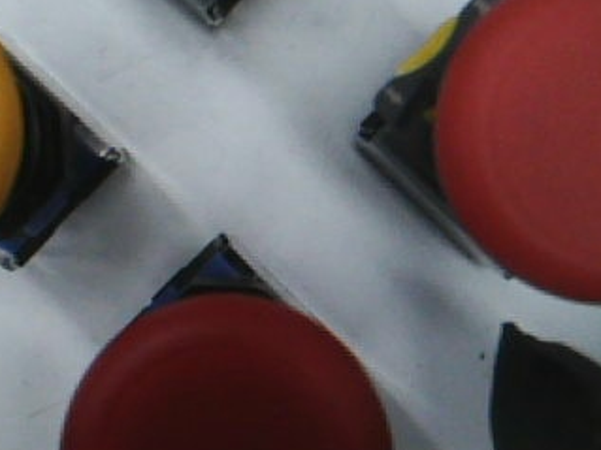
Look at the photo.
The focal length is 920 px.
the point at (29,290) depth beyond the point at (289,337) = 0.07m
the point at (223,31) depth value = 0.18m
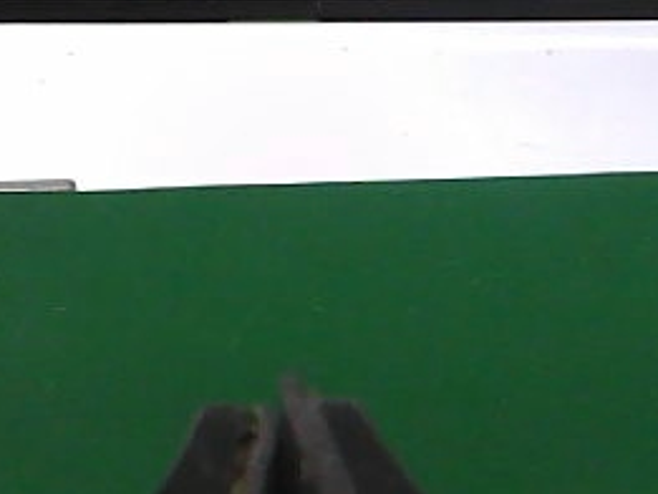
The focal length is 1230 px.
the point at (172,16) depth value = 0.58m
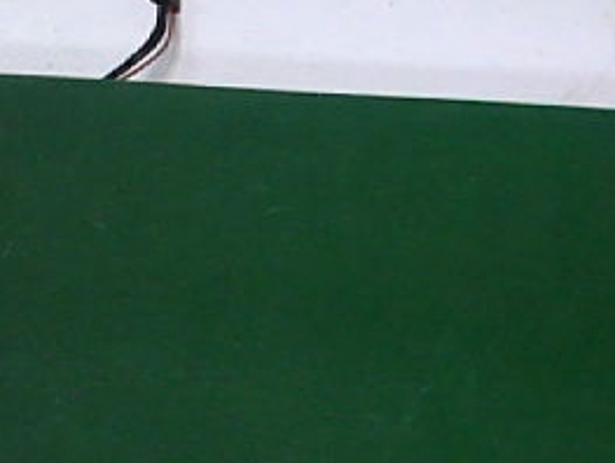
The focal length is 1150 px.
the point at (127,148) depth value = 0.37m
